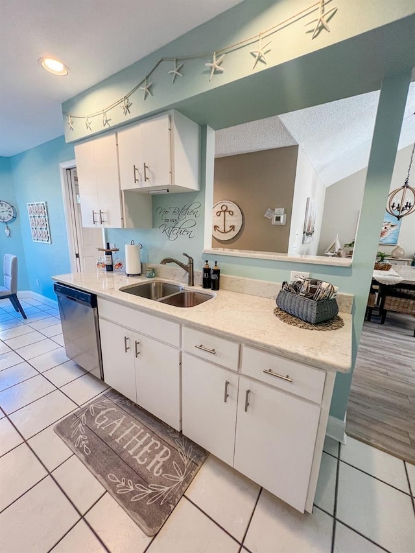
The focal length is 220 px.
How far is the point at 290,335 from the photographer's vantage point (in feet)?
3.51

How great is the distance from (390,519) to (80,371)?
248 cm

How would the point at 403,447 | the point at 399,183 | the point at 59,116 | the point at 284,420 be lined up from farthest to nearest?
1. the point at 399,183
2. the point at 59,116
3. the point at 403,447
4. the point at 284,420

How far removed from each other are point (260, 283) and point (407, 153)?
670 centimetres

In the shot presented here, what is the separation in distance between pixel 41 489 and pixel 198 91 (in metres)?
2.41

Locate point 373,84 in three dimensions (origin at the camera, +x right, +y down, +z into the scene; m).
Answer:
(0.90, -1.03, 1.19)

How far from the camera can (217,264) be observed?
187cm

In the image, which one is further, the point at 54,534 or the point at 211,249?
the point at 211,249

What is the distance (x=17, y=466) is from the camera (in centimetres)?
133

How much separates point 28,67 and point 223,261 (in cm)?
202

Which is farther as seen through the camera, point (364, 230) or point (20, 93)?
point (20, 93)

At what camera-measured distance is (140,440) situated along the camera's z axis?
151 centimetres

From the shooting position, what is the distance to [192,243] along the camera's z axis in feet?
6.47

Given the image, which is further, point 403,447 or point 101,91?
point 101,91

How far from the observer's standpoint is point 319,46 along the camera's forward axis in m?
0.96

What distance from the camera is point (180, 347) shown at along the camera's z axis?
1.33m

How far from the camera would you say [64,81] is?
5.85 feet

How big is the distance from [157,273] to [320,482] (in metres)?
1.94

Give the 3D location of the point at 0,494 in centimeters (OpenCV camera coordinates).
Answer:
(-112, 117, 119)

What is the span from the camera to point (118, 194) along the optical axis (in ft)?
6.31

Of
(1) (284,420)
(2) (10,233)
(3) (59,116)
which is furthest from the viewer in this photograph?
(2) (10,233)

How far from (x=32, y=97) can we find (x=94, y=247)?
2.03 meters

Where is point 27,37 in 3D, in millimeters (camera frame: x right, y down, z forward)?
(-1108, -1469, 1364)
